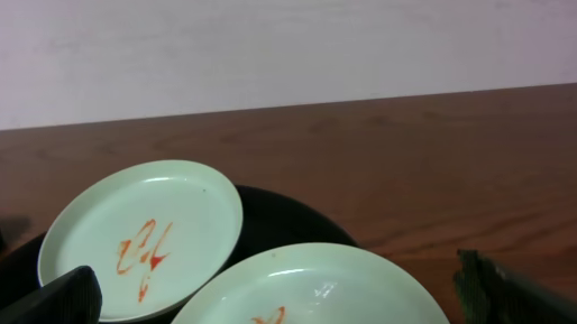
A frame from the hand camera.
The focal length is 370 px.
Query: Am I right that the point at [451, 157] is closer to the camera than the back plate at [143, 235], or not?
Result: No
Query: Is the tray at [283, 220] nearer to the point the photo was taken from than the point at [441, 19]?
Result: Yes
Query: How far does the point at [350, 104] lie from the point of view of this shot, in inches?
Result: 23.7 in
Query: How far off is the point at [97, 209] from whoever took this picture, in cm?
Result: 35.8 cm
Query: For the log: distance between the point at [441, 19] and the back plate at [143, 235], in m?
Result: 0.509 m
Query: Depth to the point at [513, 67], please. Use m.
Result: 0.590 m
